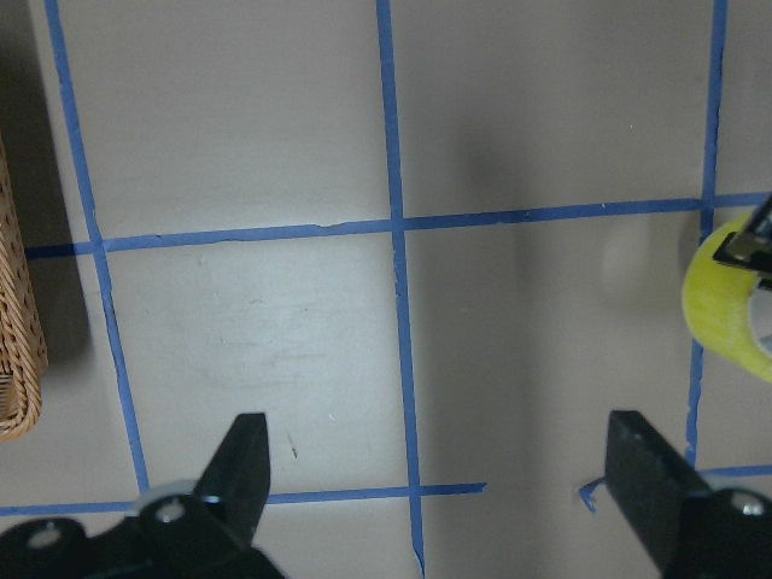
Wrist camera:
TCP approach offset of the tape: 7.9 in
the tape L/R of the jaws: right
